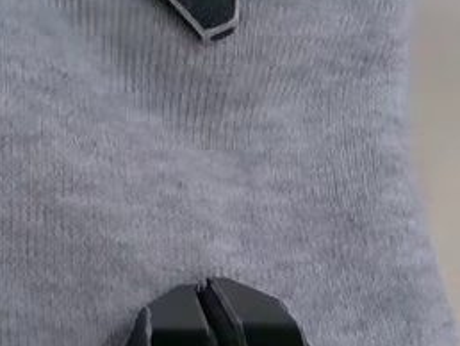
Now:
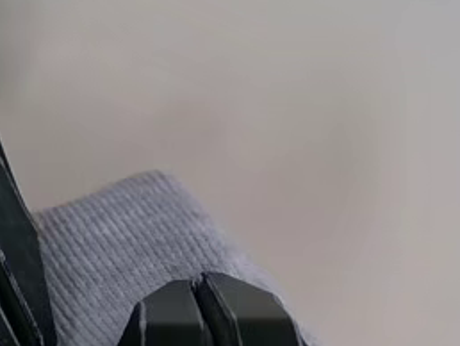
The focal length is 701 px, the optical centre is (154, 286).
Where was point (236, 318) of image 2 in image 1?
on the gripper
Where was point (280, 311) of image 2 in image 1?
on the gripper
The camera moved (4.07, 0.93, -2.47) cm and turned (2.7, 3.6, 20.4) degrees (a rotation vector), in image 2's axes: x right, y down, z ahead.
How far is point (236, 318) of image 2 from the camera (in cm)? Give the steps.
Match in image 1: it moves with the camera, so can't triangulate
Depth ~ 7.5 cm
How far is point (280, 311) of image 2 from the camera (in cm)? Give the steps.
Match in image 1: it moves with the camera, so can't triangulate
Depth ~ 7.8 cm
